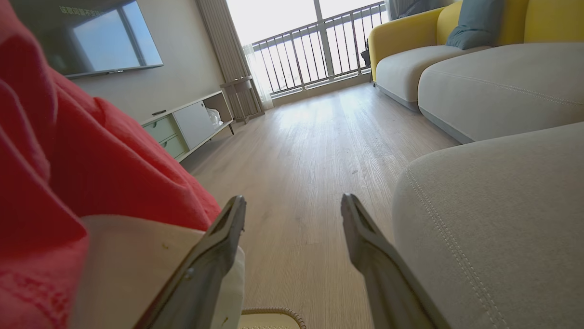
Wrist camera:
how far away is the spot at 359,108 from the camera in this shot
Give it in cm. approx. 218.9 cm
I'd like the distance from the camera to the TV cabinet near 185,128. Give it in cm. approx. 184.0 cm
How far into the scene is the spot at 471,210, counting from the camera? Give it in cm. approx. 31.5 cm
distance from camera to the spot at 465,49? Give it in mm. approx. 1426 mm
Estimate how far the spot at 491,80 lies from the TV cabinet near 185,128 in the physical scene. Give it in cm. approx. 183.4 cm
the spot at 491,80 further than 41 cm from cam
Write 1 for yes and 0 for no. 1
